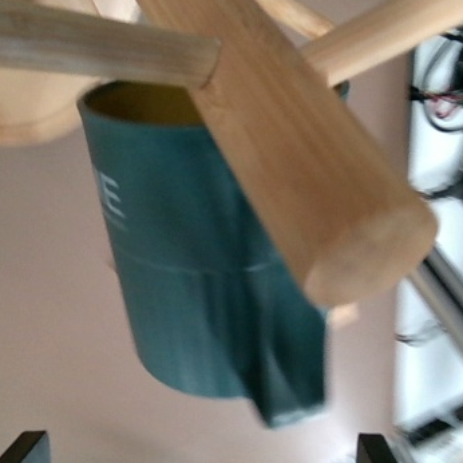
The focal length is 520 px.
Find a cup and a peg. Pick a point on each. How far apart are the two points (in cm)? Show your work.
Cup: pixel (205, 276), depth ≈ 13.3 cm
Peg: pixel (4, 35), depth ≈ 7.4 cm
Gap in the image plane ≈ 4.4 cm
Depth gap = 13.3 - 7.4 = 5.9 cm
Total distance = √(gap in the image plane² + depth gap²) = √(4.4² + 5.9²) = 7.4 cm
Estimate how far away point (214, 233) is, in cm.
12.5
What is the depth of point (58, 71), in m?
0.09
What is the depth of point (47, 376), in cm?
62.2
